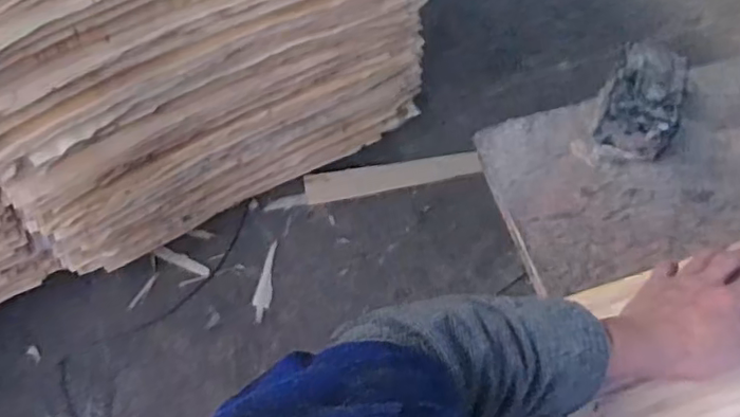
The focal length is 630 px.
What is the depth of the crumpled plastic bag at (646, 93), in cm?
70.2
